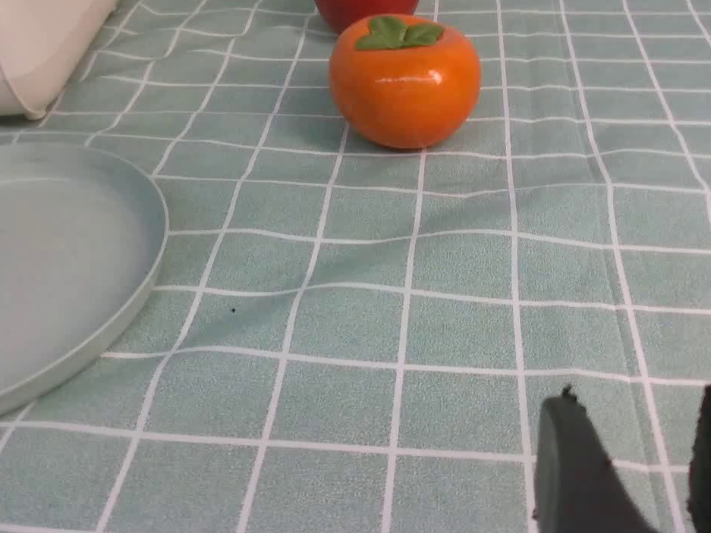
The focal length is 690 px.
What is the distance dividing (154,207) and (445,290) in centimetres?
15.1

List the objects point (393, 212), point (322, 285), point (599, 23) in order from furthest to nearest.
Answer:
point (599, 23) > point (393, 212) > point (322, 285)

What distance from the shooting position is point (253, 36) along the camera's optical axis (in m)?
0.52

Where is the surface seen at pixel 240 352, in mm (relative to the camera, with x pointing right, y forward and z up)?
(-48, 286, -36)

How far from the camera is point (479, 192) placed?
362mm

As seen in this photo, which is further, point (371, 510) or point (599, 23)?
point (599, 23)

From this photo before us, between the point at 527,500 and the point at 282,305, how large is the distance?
0.13 m

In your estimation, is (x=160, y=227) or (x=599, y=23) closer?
(x=160, y=227)

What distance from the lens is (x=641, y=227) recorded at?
331 millimetres

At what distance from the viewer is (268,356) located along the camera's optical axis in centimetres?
28.4

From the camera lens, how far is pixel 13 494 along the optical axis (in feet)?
0.80

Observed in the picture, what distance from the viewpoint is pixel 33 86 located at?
411mm

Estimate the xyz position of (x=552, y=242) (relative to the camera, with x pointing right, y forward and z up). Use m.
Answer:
(0.094, 0.326, 0.012)

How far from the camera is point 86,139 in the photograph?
416 millimetres

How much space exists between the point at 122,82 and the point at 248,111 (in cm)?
10.1

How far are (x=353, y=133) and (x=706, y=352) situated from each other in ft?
0.75

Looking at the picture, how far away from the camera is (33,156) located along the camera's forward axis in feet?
1.26

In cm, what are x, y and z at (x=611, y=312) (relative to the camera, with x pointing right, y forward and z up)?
(10.9, 29.2, -2.0)

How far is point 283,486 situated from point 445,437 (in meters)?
0.06

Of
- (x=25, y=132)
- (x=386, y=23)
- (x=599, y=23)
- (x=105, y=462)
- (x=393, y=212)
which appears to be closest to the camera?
(x=105, y=462)

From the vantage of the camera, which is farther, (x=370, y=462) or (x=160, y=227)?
(x=160, y=227)

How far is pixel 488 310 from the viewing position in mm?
296

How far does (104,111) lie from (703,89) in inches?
14.87
